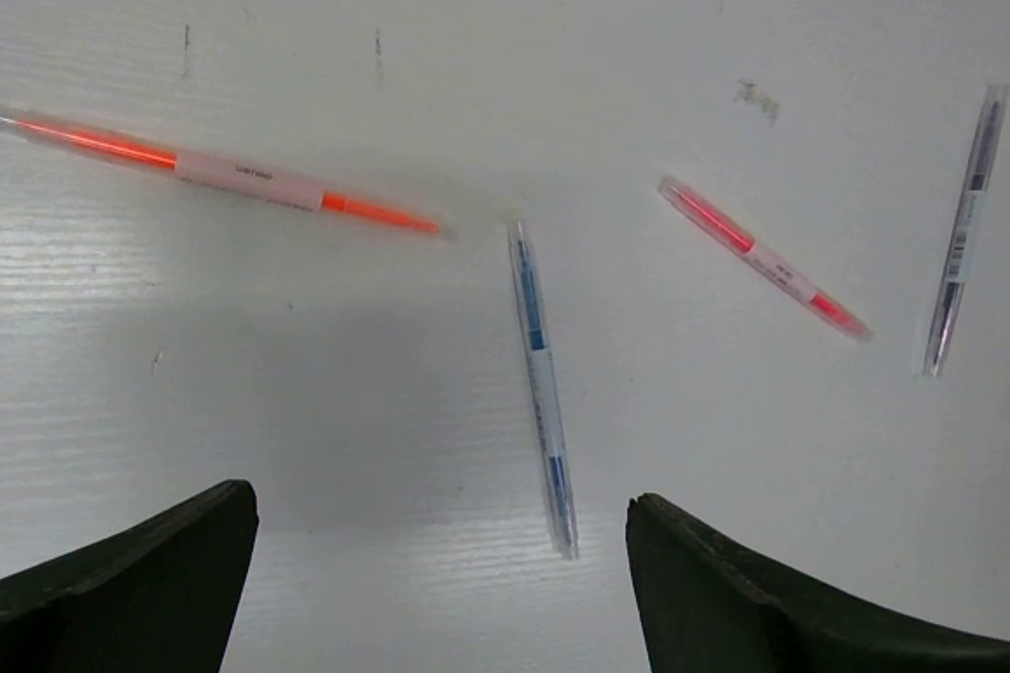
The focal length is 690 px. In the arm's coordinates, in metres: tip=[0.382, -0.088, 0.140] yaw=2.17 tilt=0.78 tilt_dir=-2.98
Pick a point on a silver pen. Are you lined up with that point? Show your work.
Silver pen: at (956, 271)
Spot straight below the gripper: (325, 410)
Gap right in the image ~ 0.348 m
Gap up in the image ~ 0.058 m
Image right, in the arm's axes = (cos(yaw), sin(yaw)) = (cos(2.17), sin(2.17)) = (-0.564, 0.826)
Image up, in the arm's axes = (-sin(yaw), cos(yaw)) = (-0.826, -0.564)
Move = gap right * image right + gap up * image up = 0.348 * (-0.564, 0.826) + 0.058 * (-0.826, -0.564) = (-0.244, 0.255) m
Goal = tip + move = (0.382, -0.088) + (-0.244, 0.255) = (0.138, 0.167) m
Distance to move = sqrt((-0.244)**2 + 0.255**2) = 0.353 m
Lined up (within 0.02 m)? 0.353 >= 0.02, so no
